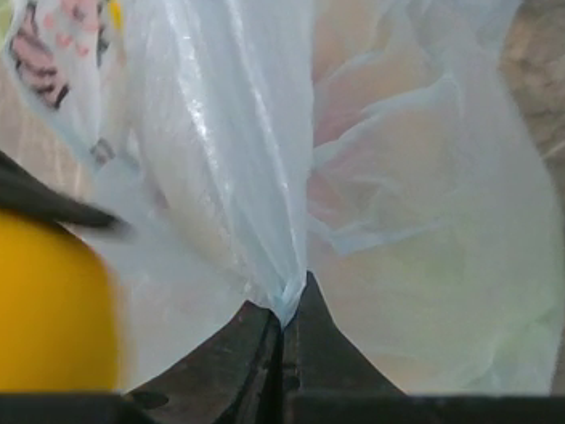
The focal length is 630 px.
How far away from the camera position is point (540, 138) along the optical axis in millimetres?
248

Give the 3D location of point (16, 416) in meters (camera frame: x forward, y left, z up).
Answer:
(0.034, 0.014, -0.011)

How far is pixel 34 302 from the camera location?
12.8 cm

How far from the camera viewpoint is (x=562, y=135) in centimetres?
24.1

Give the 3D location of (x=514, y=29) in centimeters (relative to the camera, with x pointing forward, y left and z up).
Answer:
(25.1, -9.4, 7.4)

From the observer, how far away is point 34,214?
0.461ft

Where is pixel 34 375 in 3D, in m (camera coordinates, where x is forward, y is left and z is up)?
(0.121, 0.047, -0.031)

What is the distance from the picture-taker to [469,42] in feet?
0.848

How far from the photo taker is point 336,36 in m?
0.250

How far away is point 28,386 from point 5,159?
0.088m

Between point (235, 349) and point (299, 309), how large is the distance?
0.073 ft

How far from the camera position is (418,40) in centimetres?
25.6

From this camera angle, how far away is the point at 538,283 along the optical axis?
9.63 inches

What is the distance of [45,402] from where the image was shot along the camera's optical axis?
3.5 centimetres

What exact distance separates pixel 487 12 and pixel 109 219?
184 millimetres

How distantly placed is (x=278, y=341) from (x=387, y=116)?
16.3cm
